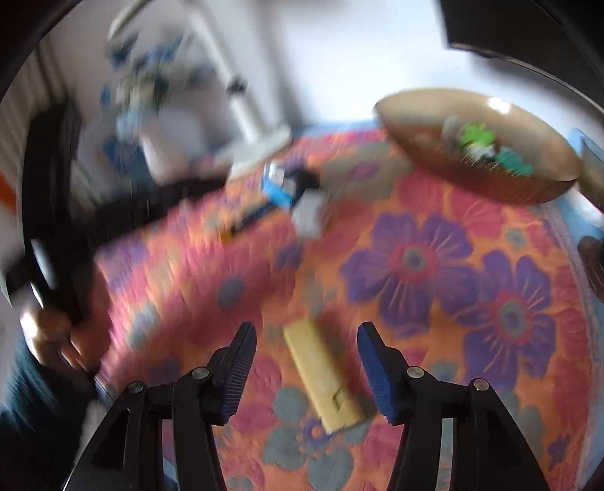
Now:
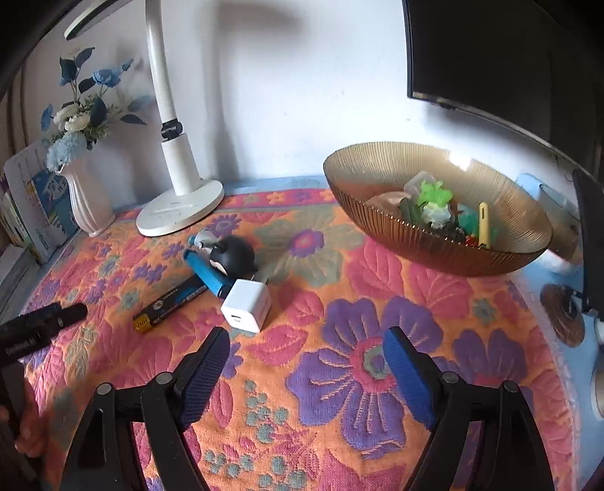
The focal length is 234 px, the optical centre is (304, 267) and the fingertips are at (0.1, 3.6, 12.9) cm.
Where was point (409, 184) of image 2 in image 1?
[453, 125]
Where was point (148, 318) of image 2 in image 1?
[230, 232]
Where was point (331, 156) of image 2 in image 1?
[382, 100]
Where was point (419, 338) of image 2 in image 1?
[452, 246]
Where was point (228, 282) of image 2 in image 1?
[296, 204]
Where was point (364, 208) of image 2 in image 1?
[411, 144]
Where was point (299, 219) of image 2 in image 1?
[359, 154]
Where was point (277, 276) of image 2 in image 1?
[339, 195]
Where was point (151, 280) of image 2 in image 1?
[232, 208]
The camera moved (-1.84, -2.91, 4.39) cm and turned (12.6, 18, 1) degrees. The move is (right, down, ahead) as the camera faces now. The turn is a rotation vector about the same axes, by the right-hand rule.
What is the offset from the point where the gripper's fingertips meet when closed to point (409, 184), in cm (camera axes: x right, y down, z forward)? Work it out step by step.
Same point in image 1: (453, 125)
Lens distortion: too large to triangulate
Estimated depth ≈ 27.0 cm
Right of the camera ≈ 13.8 cm
Down from the camera ≈ -10.8 cm
Offset = (right, down, depth) - fingertips = (13.8, -10.8, 27.0) - (0.1, 3.6, 12.9) = (13.7, -14.4, 14.1) cm
Between the fingers? no
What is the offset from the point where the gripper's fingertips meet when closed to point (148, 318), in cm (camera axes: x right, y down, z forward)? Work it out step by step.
Same point in image 1: (230, 232)
Lens distortion: too large to triangulate
Estimated depth ≈ 16.4 cm
Right of the camera ≈ -13.3 cm
Down from the camera ≈ 4.4 cm
Offset = (right, down, depth) - fingertips = (-13.3, 4.4, 16.4) - (0.1, 3.6, 12.9) = (-13.4, 0.8, 3.5) cm
Between the fingers? no
